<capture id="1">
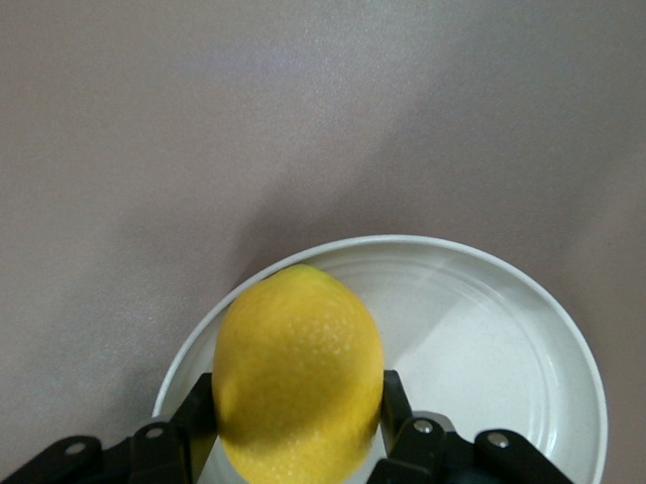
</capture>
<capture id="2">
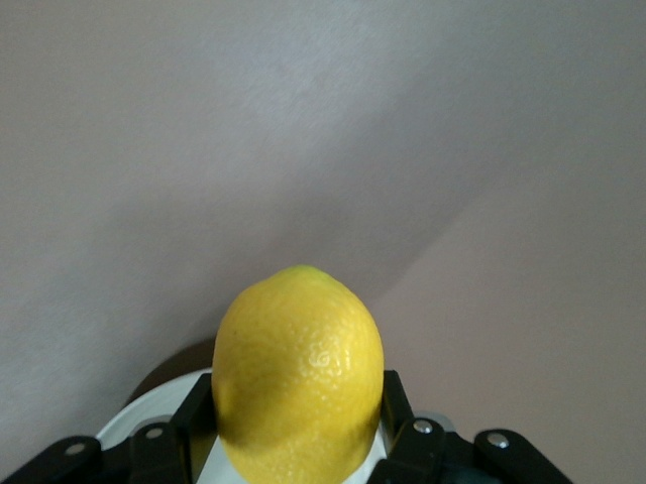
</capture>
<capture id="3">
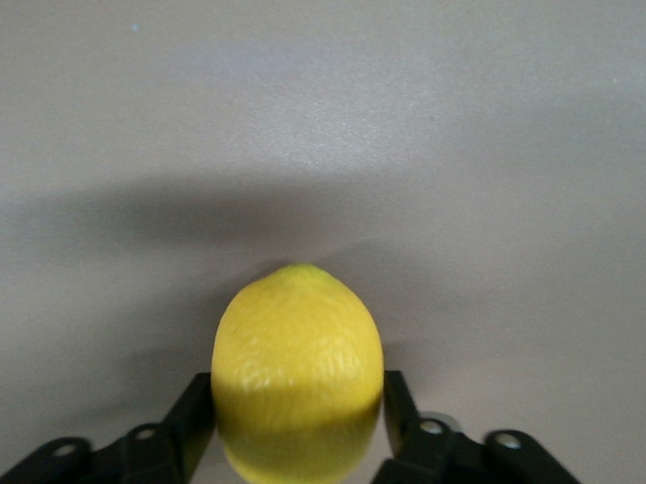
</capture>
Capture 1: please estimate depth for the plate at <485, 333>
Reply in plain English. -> Maybe 18.4 centimetres.
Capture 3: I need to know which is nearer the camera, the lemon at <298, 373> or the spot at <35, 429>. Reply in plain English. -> I'd say the lemon at <298, 373>.
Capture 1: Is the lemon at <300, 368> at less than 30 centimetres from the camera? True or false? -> true
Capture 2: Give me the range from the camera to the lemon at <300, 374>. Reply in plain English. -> It's about 12.2 centimetres away.
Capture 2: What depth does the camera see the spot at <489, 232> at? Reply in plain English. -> The spot at <489, 232> sits about 27.4 centimetres away.
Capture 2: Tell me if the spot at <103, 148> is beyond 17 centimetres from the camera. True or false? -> true
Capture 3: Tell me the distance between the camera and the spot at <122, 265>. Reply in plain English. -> Approximately 16.7 centimetres.
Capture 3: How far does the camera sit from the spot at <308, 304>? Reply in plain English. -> The depth is 13.3 centimetres.
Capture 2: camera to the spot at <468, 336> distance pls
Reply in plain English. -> Depth: 28.6 centimetres.
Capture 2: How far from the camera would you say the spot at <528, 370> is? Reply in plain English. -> 30.0 centimetres, roughly.
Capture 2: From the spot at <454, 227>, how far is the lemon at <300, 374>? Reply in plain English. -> roughly 18.4 centimetres
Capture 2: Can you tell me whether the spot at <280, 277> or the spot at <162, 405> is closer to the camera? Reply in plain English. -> The spot at <280, 277>, by the look of it.
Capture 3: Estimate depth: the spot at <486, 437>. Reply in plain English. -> It's 10.6 centimetres away.
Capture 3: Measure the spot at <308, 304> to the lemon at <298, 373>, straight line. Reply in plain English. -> Around 2.3 centimetres, point to point.
